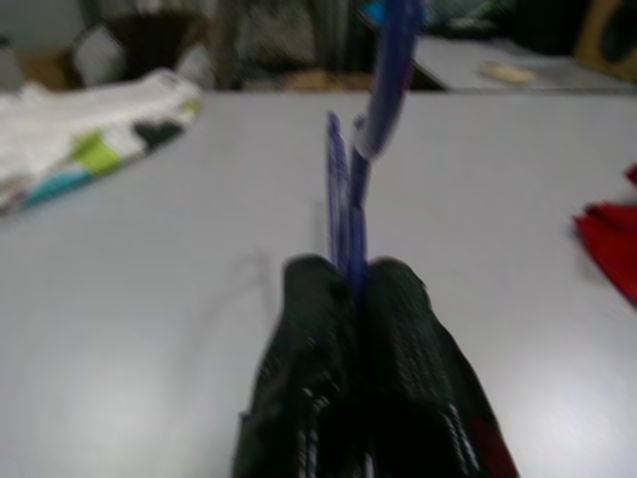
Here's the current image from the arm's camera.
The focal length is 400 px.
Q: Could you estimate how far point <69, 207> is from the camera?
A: 14.1 inches
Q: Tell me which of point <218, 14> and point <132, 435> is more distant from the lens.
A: Point <218, 14>
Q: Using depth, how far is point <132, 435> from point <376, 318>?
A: 6.4 inches
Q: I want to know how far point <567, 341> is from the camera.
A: 9.0 inches
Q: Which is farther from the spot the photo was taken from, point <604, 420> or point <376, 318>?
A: Point <604, 420>
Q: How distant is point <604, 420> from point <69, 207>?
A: 15.9 inches
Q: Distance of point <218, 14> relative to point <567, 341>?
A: 50.5 inches
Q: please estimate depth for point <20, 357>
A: 8.8 inches
